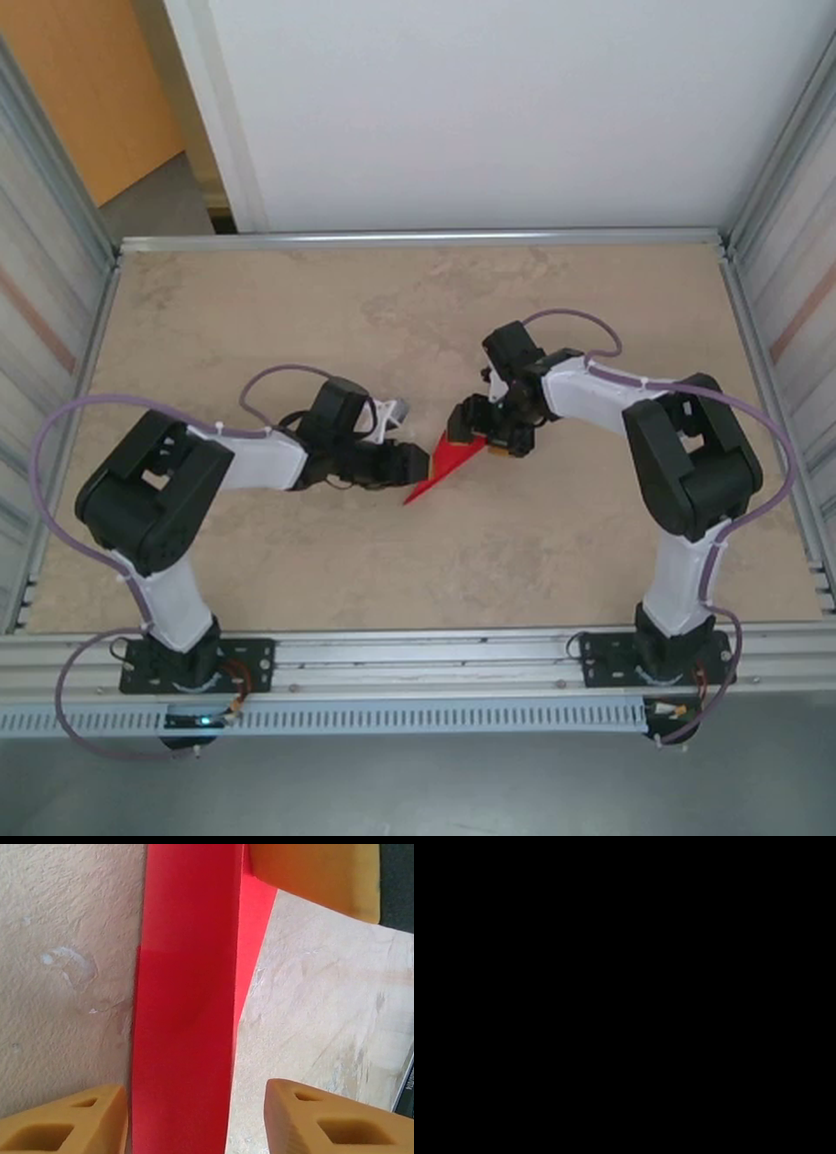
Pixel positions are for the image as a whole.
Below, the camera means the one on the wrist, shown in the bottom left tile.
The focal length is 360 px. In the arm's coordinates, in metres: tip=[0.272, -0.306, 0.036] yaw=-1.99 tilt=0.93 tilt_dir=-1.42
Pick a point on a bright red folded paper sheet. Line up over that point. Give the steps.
Bright red folded paper sheet: pixel (185, 978)
Where the gripper would land: (166, 1087)
Error right in the picture ≈ 0.005 m
Error up in the picture ≈ 0.031 m
Picture right, in the arm's axes = (cos(yaw), sin(yaw)) = (cos(-1.99), sin(-1.99)) = (-0.407, -0.913)
Picture up, in the arm's axes = (-sin(yaw), cos(yaw)) = (0.913, -0.407)
Move = error right × picture right + error up × picture up = 0.005 × (-0.407, -0.913) + 0.031 × (0.913, -0.407) = (0.026, -0.017) m
Target = tip + move = (0.272, -0.306) + (0.026, -0.017) = (0.298, -0.323) m
Length of the move = √(0.026² + (-0.017)²) = 0.031 m
Lined up already (within 0.02 m)? 0.031 ≥ 0.02, so no
